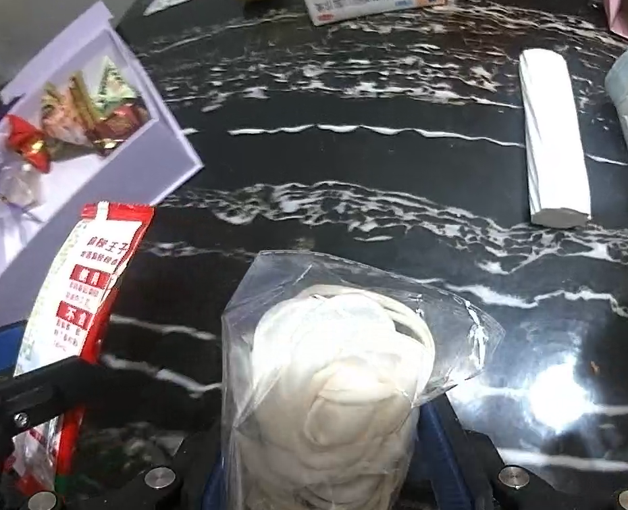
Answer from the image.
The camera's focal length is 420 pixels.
What depth would a depth sensor at the camera report for the spot at (x=206, y=463)? Tell me briefly.
It's 80 millimeters away.
What's the length of the vector from the white roll at (x=556, y=148) to the spot at (x=168, y=413)? Tell me briefly.
Roughly 267 millimeters.
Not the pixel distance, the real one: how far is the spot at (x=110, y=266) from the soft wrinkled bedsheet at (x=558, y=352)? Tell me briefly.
This photo doesn't show any soft wrinkled bedsheet.
Give me the range from the camera to the spot at (x=218, y=103). Tell me briefly.
About 314 millimeters.
